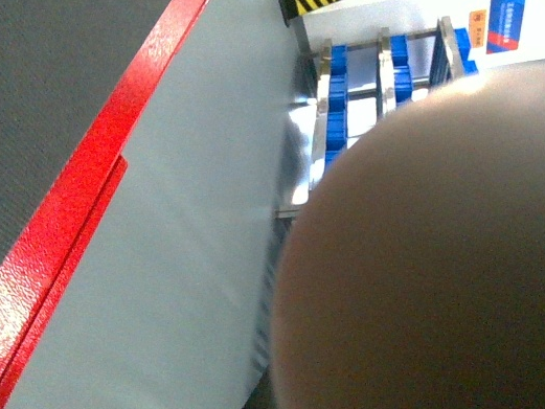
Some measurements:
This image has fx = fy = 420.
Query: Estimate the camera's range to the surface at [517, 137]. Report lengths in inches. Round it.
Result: 3 inches
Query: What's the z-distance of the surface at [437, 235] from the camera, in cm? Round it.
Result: 7 centimetres
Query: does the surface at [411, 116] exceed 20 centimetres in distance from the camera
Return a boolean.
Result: False
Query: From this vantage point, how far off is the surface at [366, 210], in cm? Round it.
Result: 8 centimetres
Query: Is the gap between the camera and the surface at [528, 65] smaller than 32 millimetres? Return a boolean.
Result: False
